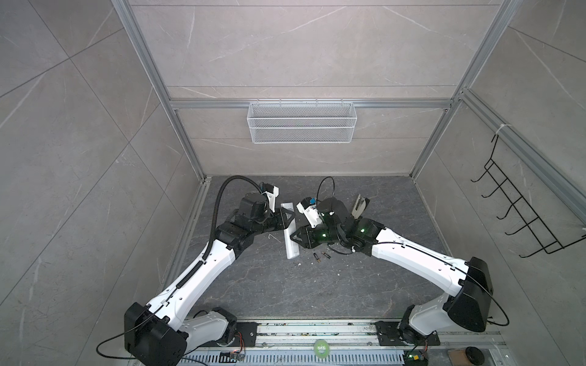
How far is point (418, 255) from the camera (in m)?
0.47
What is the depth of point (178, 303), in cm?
41.4
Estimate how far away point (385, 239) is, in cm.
51.3
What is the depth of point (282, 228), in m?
0.65
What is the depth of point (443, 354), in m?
0.72
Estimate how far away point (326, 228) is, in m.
0.62
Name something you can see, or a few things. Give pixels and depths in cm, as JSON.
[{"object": "small white bent wire", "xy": [269, 234], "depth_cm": 99.9}, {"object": "aluminium mounting rail", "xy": [289, 336], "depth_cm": 76.0}]
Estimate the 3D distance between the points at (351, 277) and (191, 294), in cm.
62.4
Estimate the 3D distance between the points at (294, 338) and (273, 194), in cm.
49.1
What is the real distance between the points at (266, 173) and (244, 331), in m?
0.77
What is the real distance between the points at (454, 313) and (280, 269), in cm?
59.4
